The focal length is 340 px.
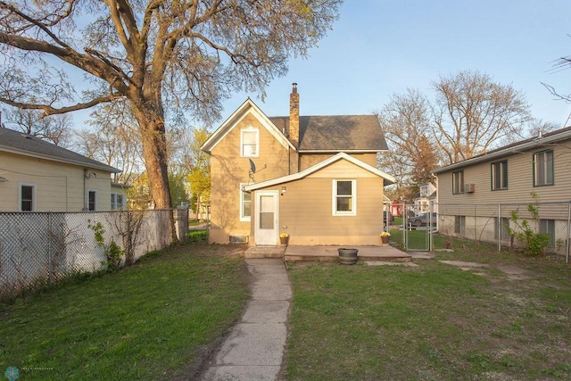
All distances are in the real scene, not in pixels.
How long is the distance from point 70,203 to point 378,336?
14170mm

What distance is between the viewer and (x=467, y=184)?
59.4ft

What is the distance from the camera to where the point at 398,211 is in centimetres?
3666

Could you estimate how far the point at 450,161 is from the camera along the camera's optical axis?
35531 mm

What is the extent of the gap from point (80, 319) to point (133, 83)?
10.7 m

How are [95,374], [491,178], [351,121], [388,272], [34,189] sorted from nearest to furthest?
[95,374]
[388,272]
[34,189]
[491,178]
[351,121]

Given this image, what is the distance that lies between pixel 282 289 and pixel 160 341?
3369 millimetres

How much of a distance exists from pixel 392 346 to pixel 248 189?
919cm

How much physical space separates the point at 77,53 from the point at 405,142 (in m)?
29.9

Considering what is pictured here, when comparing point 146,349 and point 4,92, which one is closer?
point 146,349

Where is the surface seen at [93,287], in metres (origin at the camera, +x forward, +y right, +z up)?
(7.11, -4.03, -2.04)

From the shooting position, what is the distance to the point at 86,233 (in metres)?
8.12

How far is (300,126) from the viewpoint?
726 inches

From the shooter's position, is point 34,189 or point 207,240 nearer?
point 34,189

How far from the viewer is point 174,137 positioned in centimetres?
1620

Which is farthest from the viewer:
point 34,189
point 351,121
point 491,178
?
point 351,121

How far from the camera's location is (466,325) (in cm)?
487

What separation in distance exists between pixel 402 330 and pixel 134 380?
3330mm

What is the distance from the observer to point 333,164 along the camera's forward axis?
1261 centimetres

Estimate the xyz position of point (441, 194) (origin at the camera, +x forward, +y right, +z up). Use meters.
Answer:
(22.20, 10.18, -0.23)

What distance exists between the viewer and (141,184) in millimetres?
33281

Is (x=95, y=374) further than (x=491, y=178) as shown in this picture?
No

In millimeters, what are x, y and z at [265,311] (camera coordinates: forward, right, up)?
(5621, -332, -2010)
